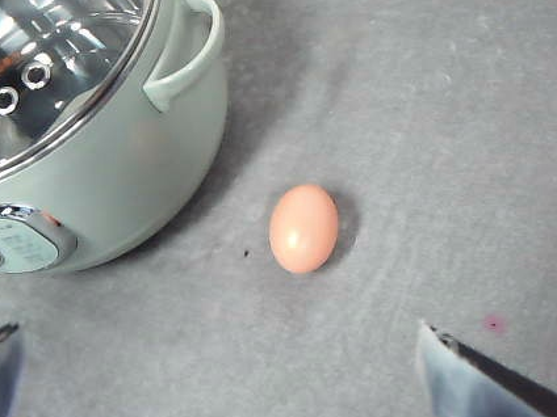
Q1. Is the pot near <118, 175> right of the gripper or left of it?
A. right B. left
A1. B

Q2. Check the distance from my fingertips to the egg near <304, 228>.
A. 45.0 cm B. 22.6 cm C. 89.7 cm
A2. B

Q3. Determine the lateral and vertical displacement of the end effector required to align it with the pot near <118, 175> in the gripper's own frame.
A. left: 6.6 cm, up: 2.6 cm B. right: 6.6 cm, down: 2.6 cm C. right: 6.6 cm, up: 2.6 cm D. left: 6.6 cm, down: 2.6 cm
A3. D

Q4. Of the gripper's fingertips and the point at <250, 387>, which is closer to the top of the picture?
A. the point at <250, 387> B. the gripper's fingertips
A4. B

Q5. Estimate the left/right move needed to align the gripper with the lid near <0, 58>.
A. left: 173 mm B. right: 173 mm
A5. A

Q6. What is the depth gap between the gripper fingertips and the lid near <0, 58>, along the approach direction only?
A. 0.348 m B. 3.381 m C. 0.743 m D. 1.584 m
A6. A

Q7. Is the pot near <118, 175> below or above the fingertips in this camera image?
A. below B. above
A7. B

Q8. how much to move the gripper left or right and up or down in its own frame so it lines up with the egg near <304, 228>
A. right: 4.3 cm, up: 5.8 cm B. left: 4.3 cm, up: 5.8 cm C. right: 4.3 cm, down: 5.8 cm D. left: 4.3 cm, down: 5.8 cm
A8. C

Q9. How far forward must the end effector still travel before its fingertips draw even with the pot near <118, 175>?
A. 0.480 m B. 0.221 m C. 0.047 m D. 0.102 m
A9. B

